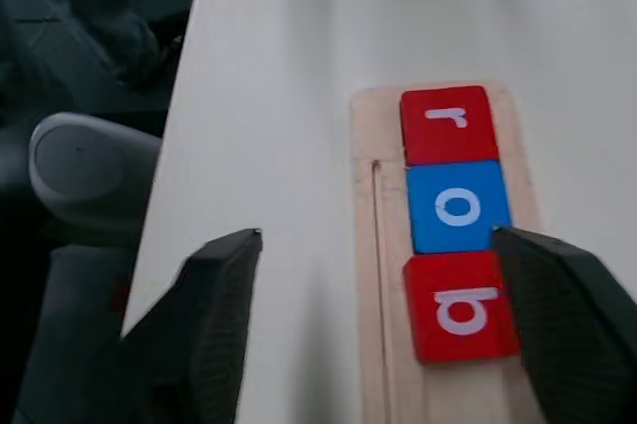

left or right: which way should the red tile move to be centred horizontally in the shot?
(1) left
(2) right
(1) left
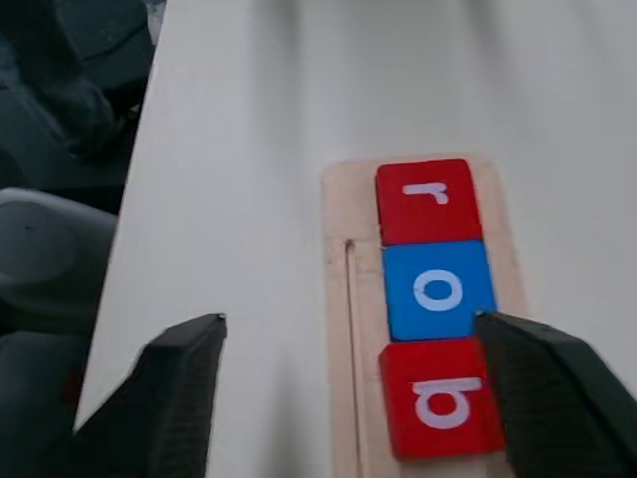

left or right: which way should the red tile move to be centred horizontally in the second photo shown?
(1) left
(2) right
(1) left
